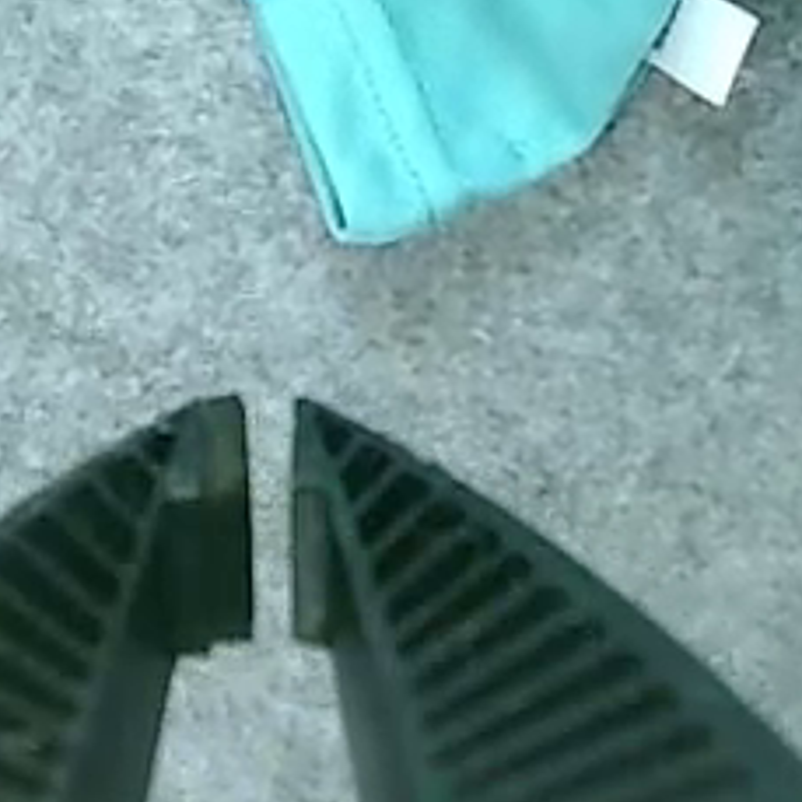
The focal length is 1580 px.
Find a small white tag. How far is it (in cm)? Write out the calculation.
Location: (709, 33)
Opposite edges: (685, 85), (727, 1)
Apparent size = √((727 - 685)² + (85 - 1)²) = 94 px
Physical size ≈ 1.3 cm
Depth = focal length × physical size / apparent size = 1580 × 1.3 / 94 = 21.9 cm
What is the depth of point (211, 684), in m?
0.265
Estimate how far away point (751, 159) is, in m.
0.237
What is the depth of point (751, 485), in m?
0.244
